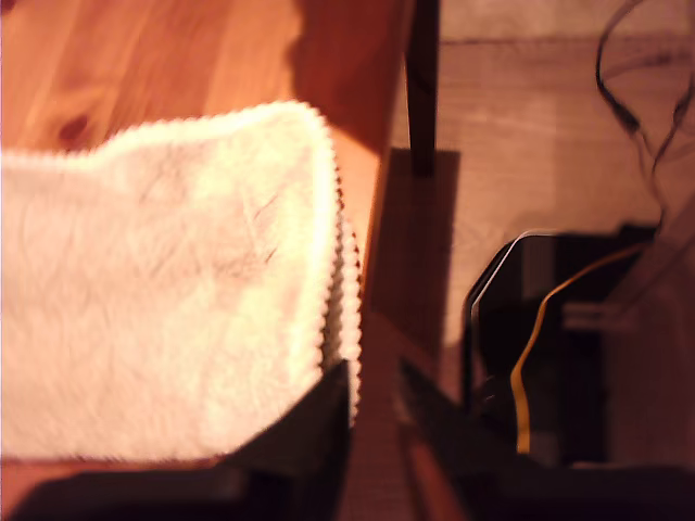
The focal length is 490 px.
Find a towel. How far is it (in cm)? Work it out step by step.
Location: (164, 294)
Endpoints: (171, 122), (171, 459)
Size in pixels = 459 − 122 = 337 px
Real size ≈ 14.5 cm
Depth = focal length × real size / size in pixels = 490 × 14.5 / 337 = 21.1 cm
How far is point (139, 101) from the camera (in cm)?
24.2
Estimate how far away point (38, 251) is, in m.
0.221
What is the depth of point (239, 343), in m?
0.189
